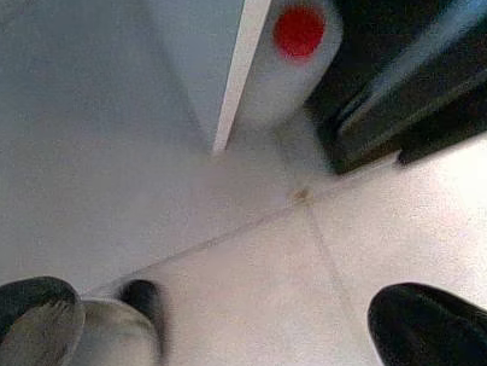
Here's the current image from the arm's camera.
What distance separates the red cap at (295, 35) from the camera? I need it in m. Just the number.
0.395
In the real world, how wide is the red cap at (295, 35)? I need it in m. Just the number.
0.041
